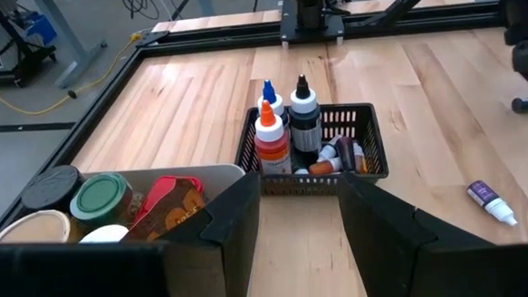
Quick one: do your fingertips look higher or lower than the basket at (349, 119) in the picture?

Lower.

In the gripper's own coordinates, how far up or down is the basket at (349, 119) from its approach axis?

Down 2 in.

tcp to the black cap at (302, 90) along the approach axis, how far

About 8 in.

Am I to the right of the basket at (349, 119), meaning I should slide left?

No.

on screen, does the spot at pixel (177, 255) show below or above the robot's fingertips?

Below.

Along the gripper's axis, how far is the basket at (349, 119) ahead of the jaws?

About 10 in.

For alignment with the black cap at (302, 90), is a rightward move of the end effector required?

Yes.

